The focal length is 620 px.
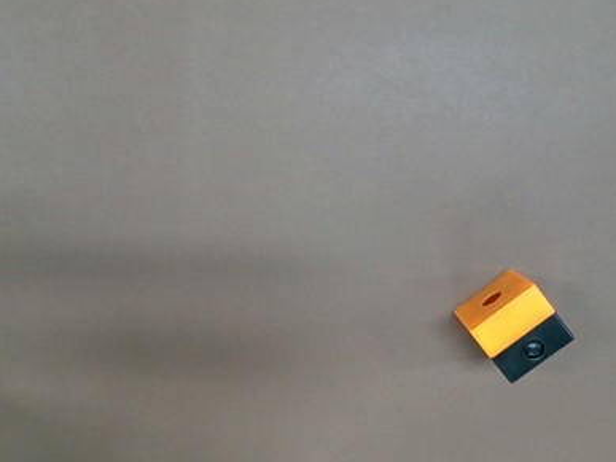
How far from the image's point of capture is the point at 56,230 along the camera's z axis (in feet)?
2.060

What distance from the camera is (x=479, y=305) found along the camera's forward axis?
59.4 centimetres

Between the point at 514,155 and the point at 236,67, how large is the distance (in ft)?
0.931

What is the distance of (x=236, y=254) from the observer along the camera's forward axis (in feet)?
2.056

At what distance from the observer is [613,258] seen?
61.7cm

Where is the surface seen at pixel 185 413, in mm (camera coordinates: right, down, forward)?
(-132, 196, 653)

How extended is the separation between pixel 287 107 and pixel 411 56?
128mm

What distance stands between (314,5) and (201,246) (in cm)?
25.7

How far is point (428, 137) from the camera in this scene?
0.606m

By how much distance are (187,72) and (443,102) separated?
0.249 m

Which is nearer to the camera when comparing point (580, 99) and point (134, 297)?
point (580, 99)

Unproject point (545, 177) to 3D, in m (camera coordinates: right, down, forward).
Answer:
(0.233, -0.052, 0.608)

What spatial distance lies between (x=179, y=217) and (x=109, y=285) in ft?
0.342

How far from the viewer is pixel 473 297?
0.623m

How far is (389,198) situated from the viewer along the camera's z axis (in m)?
0.615

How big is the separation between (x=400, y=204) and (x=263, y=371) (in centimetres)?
22.5

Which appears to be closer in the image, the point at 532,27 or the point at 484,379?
the point at 532,27

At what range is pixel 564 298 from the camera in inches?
24.57

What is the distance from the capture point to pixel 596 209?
2.004 feet

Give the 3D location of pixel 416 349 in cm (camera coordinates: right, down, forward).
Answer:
(11.2, 12.4, 63.6)
